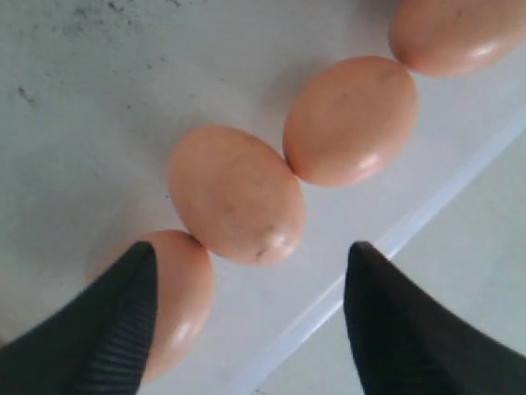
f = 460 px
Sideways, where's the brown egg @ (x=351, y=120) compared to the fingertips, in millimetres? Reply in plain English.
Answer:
Measured sideways from the fingers, the position of the brown egg @ (x=351, y=120) is 33 millimetres to the right.
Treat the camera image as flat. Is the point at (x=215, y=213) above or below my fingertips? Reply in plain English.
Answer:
In the camera image, the point at (x=215, y=213) is above the fingertips.
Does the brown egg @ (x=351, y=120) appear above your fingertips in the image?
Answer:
Yes.
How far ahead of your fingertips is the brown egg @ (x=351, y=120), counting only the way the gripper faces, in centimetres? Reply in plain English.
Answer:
The axial distance from the jaws to the brown egg @ (x=351, y=120) is 5.1 centimetres.
